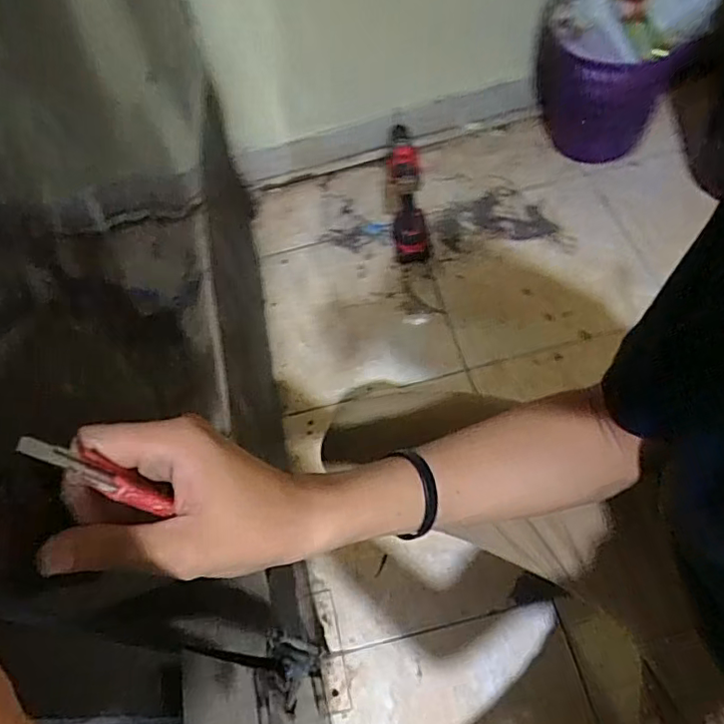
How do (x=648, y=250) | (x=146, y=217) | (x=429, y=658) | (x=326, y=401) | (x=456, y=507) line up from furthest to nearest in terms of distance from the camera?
(x=146, y=217) > (x=648, y=250) > (x=326, y=401) > (x=429, y=658) > (x=456, y=507)

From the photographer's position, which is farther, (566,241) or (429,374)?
(566,241)

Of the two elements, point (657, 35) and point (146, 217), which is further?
point (146, 217)

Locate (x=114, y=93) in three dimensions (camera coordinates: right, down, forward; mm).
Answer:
(-440, -477, 1018)

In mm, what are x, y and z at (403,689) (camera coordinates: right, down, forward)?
(59, 468, 819)

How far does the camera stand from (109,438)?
0.935 feet

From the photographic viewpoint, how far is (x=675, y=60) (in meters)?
1.197

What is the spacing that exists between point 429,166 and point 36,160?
0.868 m

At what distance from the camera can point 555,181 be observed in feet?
4.496

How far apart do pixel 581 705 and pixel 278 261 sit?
3.292ft

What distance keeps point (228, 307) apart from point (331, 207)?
402mm

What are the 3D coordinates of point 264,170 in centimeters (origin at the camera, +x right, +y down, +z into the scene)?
(-23.9, -47.2, 141.0)

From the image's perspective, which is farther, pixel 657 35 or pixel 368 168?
pixel 368 168

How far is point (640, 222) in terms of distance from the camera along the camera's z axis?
1.247 meters

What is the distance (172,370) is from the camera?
1.252 m

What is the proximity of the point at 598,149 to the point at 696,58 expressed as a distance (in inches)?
9.60

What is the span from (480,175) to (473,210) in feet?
0.459

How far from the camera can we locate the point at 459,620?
862mm

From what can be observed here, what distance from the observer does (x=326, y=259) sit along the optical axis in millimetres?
1303

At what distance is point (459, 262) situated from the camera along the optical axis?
124.2 cm

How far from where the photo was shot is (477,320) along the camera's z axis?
1157 millimetres

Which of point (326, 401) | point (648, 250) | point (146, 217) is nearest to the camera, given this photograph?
point (326, 401)

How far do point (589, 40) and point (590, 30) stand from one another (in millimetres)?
19
